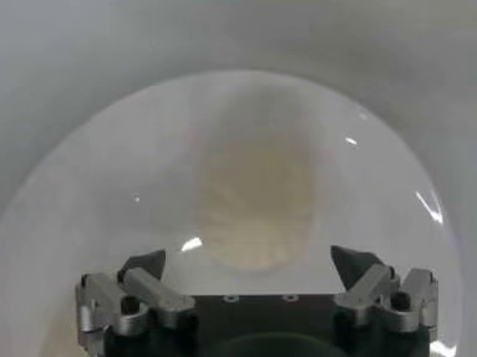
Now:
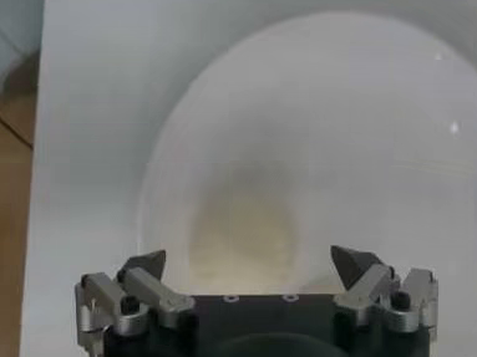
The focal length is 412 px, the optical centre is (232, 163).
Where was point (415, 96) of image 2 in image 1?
[335, 169]
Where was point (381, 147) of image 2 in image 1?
[294, 227]
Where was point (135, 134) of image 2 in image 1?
out of view
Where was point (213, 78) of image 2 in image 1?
[78, 148]
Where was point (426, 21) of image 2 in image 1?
[354, 80]
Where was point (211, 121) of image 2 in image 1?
[77, 198]
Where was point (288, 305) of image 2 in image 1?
on the gripper
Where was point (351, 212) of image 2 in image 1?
hidden
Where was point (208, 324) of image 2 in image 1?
on the gripper
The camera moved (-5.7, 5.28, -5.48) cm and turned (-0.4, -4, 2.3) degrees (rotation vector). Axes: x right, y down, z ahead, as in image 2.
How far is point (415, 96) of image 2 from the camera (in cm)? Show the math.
Same point in image 1: (335, 169)
Lens distortion: small
With the camera's turn undone = (335, 169) rotated by (0.4, 4, -2.3) degrees = (366, 161)
Parallax in y = 161 - 96 = 65 px
Pixels from centre = 161 - 163 = -2 px
Depth = (focal length × move down - pixels from centre × move ahead) / parallax = (412 × 5.28 - (-2) × (-5.48)) / 65 = (2175.36 - 10.96) / 65 = 2164.4 / 65 = 33.3 cm
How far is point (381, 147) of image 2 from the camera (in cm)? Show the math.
Same point in image 1: (294, 227)
Lens distortion: small
With the camera's turn undone = (294, 227) rotated by (0.4, 4, -2.3) degrees = (326, 222)
Parallax in y = 222 - 147 = 75 px
Pixels from centre = 222 - 163 = 59 px
Depth = (focal length × move down - pixels from centre × move ahead) / parallax = (412 × 5.28 - 59 × (-5.48)) / 75 = (2175.36 - (-323.32)) / 75 = 2498.68 / 75 = 33.3 cm
